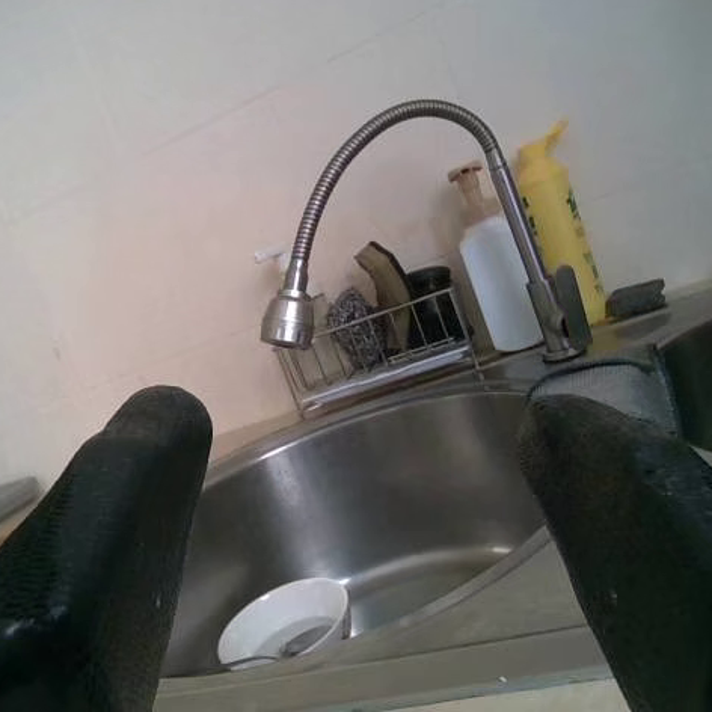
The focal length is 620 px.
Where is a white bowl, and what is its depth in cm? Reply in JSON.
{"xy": [284, 623], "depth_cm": 54.2}
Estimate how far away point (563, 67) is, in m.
0.579
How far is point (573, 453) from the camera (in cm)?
8.7
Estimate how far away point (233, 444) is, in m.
0.681
